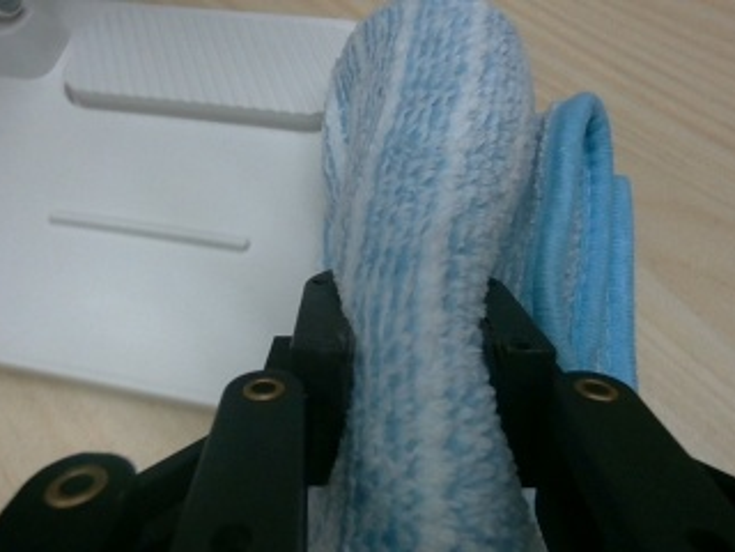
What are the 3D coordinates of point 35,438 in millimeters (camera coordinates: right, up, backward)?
(-80, -39, -118)

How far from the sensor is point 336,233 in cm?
9.1

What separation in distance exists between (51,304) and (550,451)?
129 mm

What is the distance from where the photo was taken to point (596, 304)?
104mm

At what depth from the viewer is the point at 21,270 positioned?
5.41 inches

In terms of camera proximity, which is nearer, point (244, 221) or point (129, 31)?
point (244, 221)

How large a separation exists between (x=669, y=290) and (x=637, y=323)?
17mm

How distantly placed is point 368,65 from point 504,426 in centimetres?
6.9

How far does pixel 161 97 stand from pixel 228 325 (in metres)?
0.08

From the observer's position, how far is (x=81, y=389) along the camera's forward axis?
123 mm

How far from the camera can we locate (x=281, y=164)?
147mm

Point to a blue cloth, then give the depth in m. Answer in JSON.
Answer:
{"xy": [432, 194], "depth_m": 0.080}

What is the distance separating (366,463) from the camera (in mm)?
67

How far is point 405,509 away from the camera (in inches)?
2.42

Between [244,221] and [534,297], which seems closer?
[534,297]

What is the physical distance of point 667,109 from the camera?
0.16 meters

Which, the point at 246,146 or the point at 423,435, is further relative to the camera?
the point at 246,146

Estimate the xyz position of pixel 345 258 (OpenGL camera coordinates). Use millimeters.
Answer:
(-4, 3, -85)
